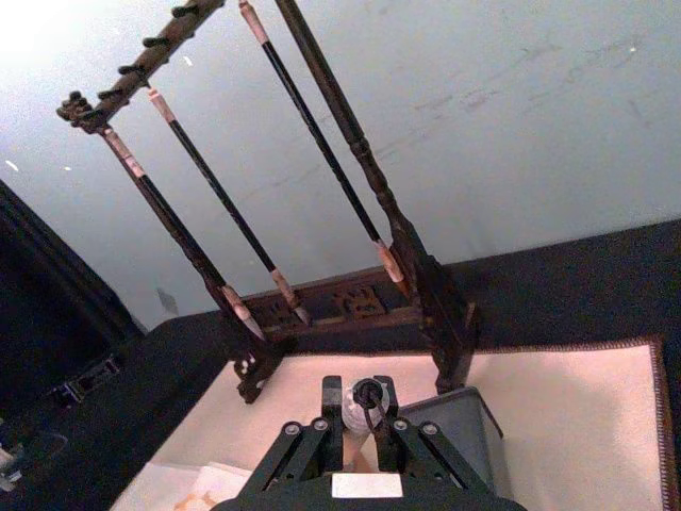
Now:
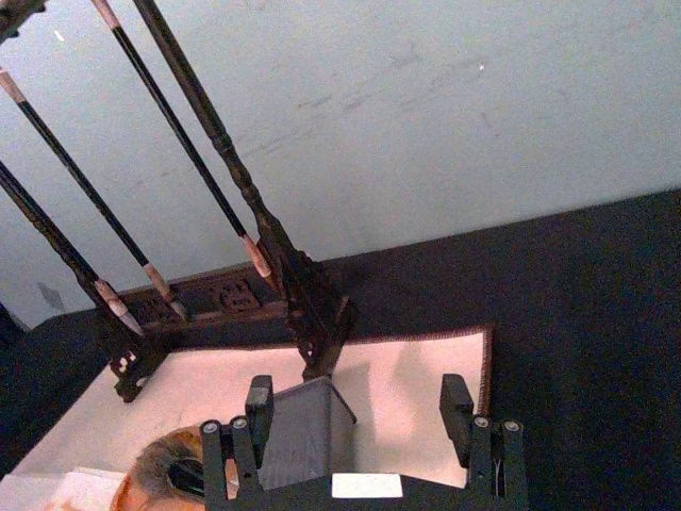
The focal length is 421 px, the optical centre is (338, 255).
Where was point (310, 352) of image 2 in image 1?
[442, 360]
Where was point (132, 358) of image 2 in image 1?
[252, 360]
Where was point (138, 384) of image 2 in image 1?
[258, 386]
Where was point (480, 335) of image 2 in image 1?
[645, 348]
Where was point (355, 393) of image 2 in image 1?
[497, 405]
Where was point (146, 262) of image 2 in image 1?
[273, 268]
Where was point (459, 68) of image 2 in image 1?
[603, 53]
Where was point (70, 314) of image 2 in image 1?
[184, 317]
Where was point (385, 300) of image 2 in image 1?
[515, 307]
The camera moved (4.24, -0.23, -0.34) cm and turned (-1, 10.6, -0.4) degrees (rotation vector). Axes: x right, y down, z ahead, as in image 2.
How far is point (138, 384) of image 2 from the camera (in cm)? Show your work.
Match in image 1: (258, 386)
Lens distortion: small
Corrected for the turn = (258, 386) rotated by (1, -10.6, 0.4) degrees = (173, 384)
Disparity in x = 173 - 138 = 35 px
Pixels from centre = 173 - 338 = -165 px
Depth = (focal length × move right - pixels from centre × move ahead) / disparity = (421 × 4.24 - (-165) × (-0.34)) / 35 = (1785.04 - 56.1) / 35 = 1728.94 / 35 = 49.4 cm
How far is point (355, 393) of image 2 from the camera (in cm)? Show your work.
Match in image 1: (497, 405)
Lens distortion: small
Corrected for the turn = (497, 405) rotated by (1, -10.6, 0.4) degrees = (411, 390)
Disparity in x = 411 - 355 = 56 px
Pixels from centre = 411 - 338 = 73 px
Depth = (focal length × move right - pixels from centre × move ahead) / disparity = (421 × 4.24 - 73 × (-0.34)) / 56 = (1785.04 - (-24.82)) / 56 = 1809.86 / 56 = 32.3 cm
